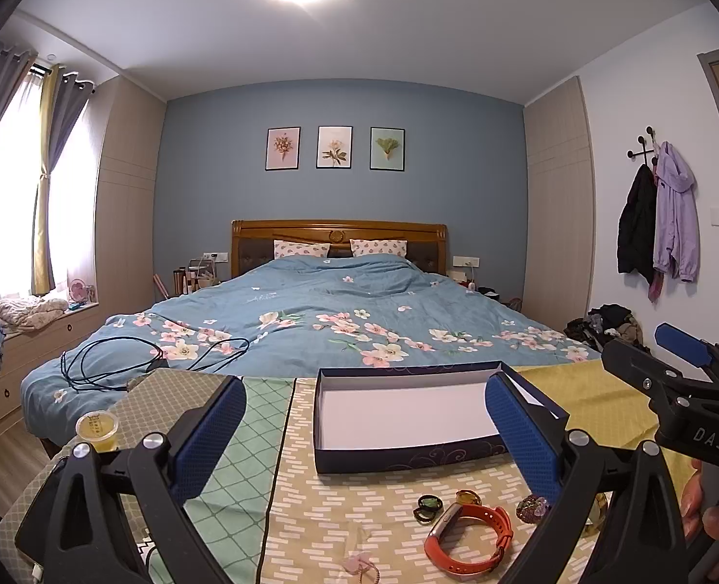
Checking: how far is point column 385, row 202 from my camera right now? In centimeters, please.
Estimated at 242.2 centimeters.
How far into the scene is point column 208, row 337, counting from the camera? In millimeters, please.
It's roughly 872 millimeters from the lens.
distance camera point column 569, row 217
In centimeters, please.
Point column 569, row 217 sits about 185.3 centimeters away.
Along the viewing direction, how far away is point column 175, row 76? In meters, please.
I'd say 1.727 meters.
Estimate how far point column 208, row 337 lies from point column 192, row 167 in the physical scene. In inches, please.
Straight line: 86.9 inches.
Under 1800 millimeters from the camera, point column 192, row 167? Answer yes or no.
no
